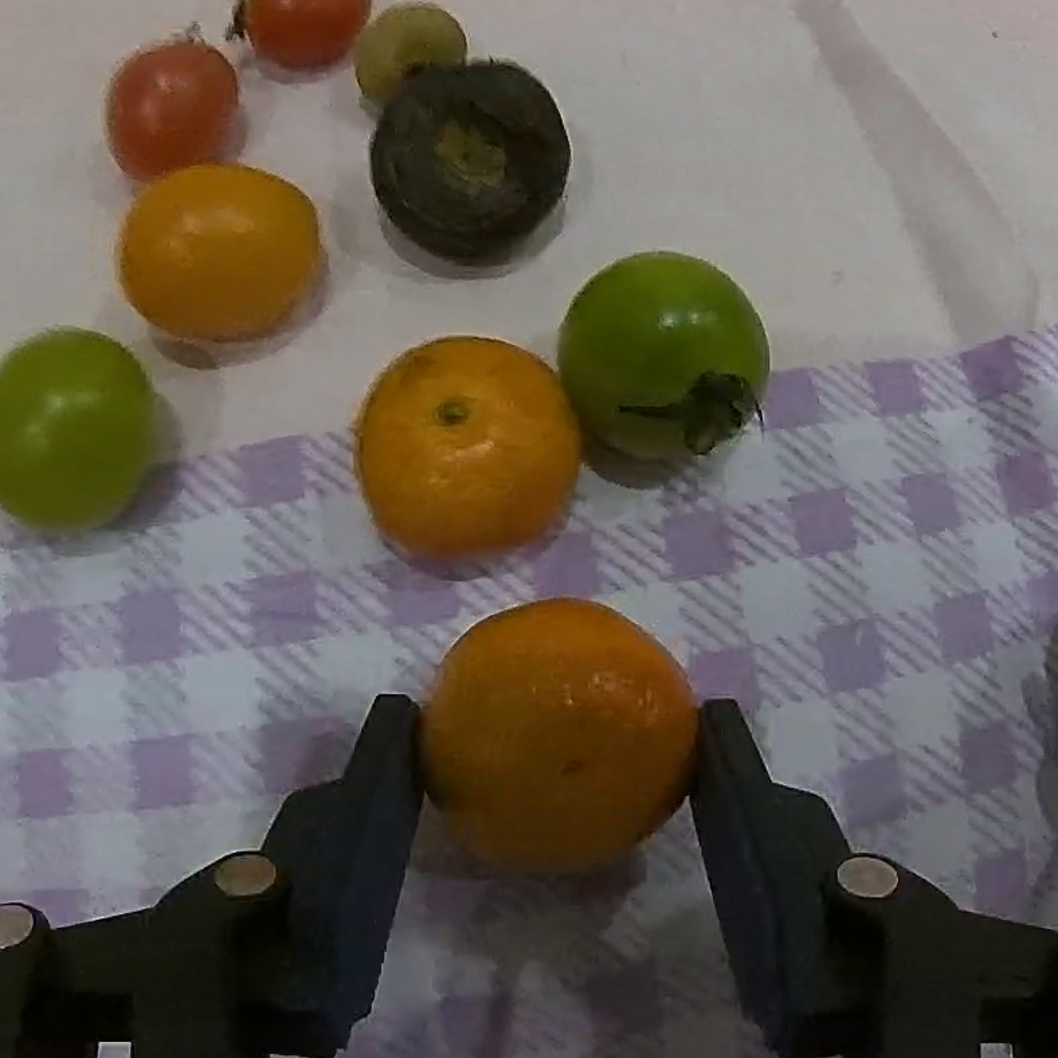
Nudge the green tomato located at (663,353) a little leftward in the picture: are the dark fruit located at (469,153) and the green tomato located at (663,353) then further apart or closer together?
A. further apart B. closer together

B

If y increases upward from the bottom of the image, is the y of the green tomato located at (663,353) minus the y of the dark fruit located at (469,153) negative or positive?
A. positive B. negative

B

